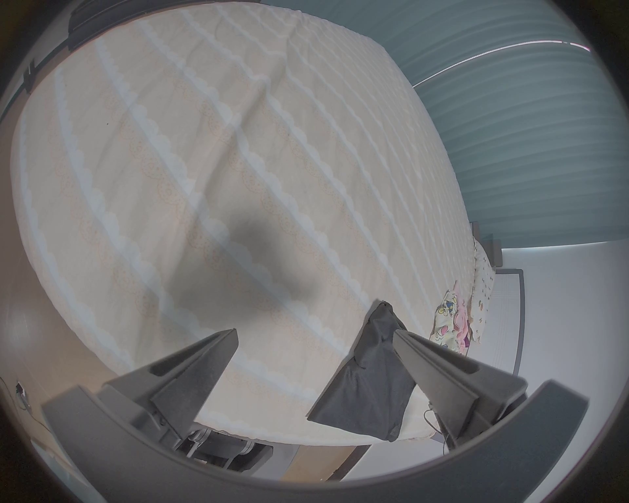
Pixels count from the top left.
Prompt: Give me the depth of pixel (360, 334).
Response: around 23.7 centimetres

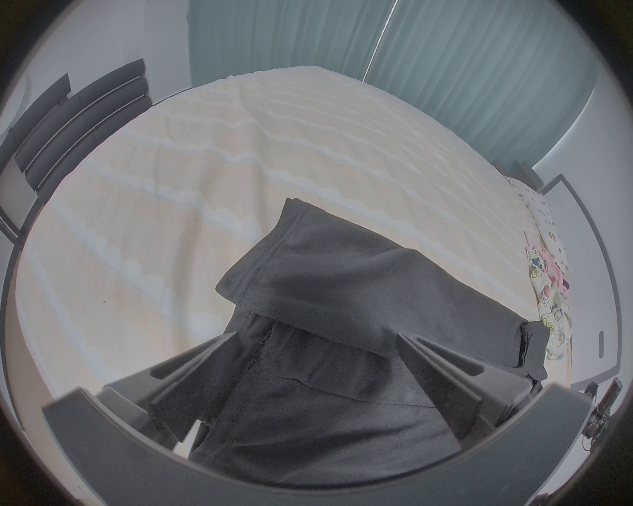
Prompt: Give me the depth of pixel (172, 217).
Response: around 11.6 centimetres

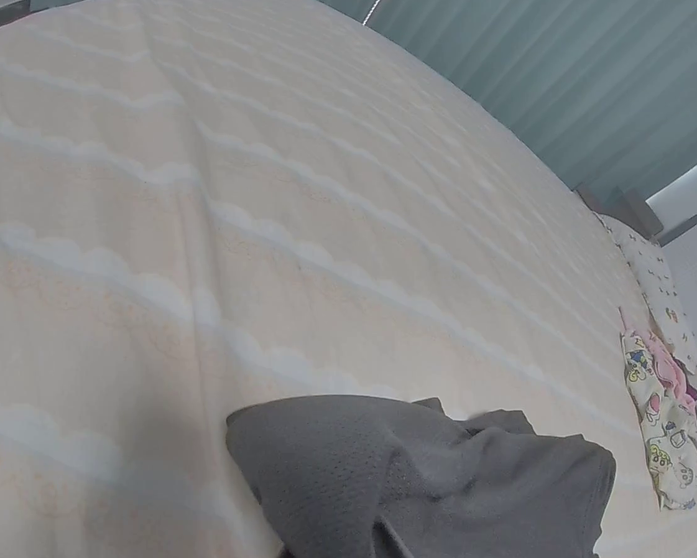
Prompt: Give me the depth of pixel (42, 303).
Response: around 10.6 centimetres

